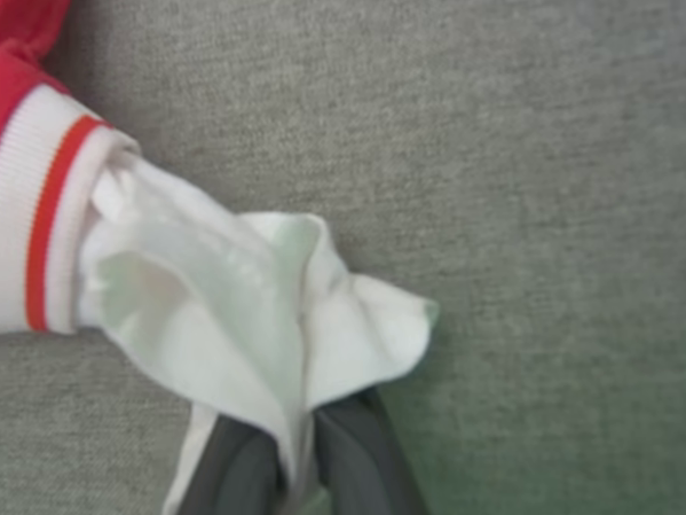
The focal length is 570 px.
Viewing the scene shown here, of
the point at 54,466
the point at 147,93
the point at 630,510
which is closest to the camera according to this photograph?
the point at 630,510

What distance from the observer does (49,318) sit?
0.360 feet

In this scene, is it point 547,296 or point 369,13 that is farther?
point 369,13

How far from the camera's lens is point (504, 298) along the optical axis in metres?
0.111

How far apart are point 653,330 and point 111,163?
106 millimetres

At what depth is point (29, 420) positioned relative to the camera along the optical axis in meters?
0.123

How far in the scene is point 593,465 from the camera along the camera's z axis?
0.332 ft

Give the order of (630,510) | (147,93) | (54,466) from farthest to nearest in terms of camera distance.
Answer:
1. (147,93)
2. (54,466)
3. (630,510)

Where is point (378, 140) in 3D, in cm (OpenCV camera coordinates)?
(0.7, -2.5, 12.4)

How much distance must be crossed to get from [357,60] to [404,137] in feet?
0.072

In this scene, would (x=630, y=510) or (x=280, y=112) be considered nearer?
(x=630, y=510)

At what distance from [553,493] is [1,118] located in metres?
0.129

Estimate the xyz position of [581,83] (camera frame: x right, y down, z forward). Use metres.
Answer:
(0.047, -0.035, 0.117)

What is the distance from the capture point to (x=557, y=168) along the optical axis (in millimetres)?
115

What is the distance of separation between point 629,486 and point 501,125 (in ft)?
0.238

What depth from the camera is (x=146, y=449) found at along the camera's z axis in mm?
117

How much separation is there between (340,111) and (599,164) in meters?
0.054

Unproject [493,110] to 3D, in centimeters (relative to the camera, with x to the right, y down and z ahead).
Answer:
(3.1, -3.0, 12.0)

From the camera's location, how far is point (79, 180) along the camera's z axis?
105mm

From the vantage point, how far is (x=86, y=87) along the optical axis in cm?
14.5

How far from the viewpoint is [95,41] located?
0.484 feet

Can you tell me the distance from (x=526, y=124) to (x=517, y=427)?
0.197 feet
